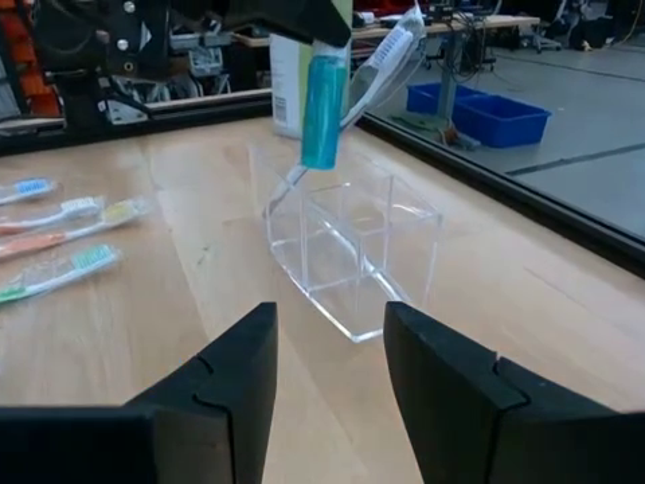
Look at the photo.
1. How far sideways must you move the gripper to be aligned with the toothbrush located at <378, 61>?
right: 53 millimeters
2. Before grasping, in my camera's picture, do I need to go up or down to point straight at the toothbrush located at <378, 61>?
up
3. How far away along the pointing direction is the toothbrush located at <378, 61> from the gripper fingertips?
roughly 239 millimeters
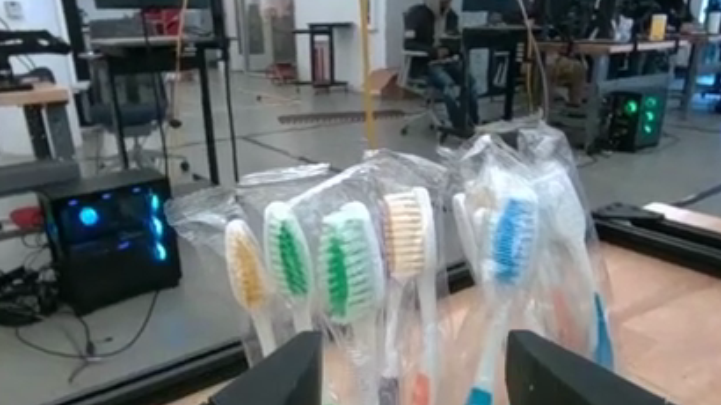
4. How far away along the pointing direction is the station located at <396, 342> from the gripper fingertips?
roughly 60 millimeters
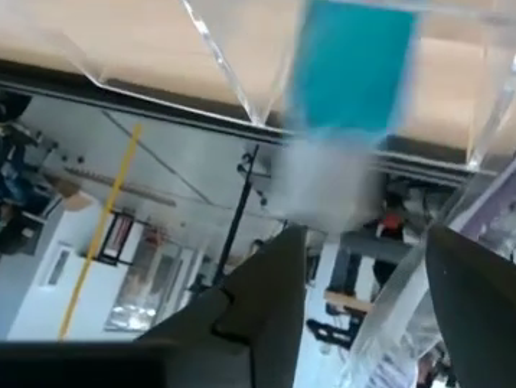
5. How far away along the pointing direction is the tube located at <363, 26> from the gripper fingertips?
roughly 31 millimeters
